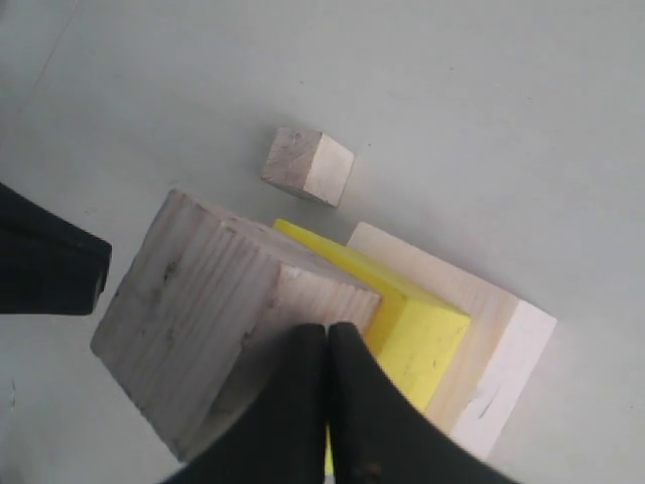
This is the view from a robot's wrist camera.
From where the picture was taken, point [35, 361] is about 506 millimeters away.
Point [383, 48] is at a depth of 349 millimeters.
The distance between the lens and point [431, 173] is 304 millimeters.
The camera sees point [524, 389] at a depth of 247 millimeters.
